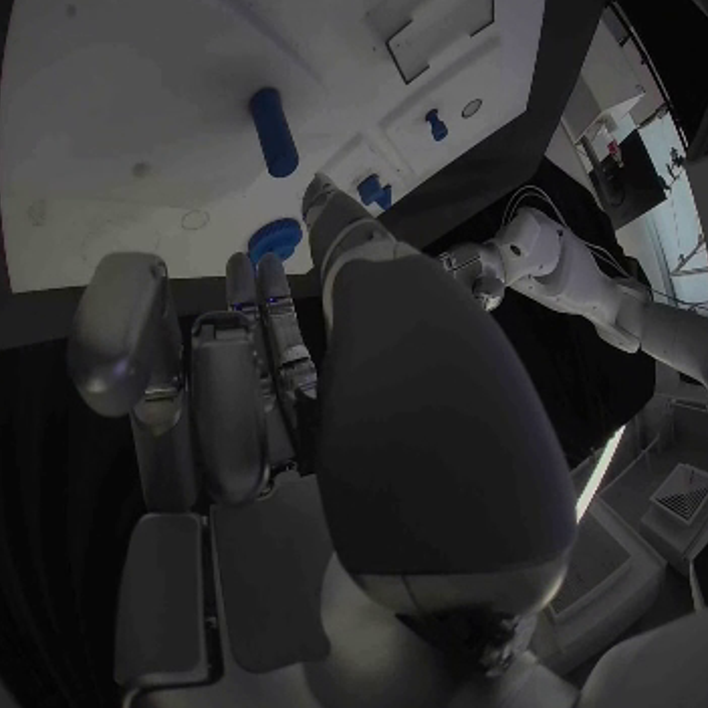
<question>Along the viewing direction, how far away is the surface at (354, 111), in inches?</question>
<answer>That's 6.2 inches.</answer>
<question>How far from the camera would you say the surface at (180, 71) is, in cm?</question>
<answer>7.2 centimeters or so.</answer>
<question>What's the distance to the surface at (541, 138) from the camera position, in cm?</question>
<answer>I'd say 34.6 centimeters.</answer>
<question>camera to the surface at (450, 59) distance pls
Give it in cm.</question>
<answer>Looks like 13.5 centimeters.</answer>
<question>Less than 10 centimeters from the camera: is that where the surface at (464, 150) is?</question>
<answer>no</answer>
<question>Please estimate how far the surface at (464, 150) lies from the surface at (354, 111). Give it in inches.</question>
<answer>The distance is about 7.7 inches.</answer>
